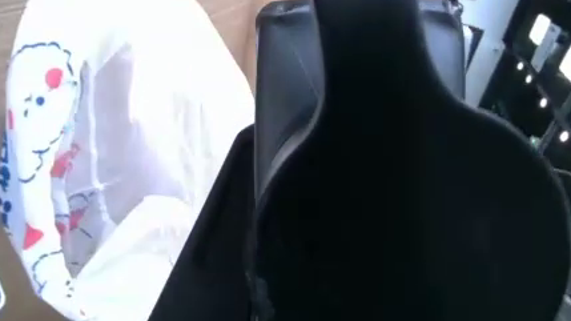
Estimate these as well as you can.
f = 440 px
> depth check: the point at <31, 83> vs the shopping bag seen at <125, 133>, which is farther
shopping bag seen at <125, 133>
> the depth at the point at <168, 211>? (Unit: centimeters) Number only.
49.7
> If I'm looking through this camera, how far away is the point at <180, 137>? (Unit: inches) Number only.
18.7
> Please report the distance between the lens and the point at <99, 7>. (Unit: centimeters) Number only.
30.8
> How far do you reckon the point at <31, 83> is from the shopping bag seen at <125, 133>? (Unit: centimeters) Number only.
17.1
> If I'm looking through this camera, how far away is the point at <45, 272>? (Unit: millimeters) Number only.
353
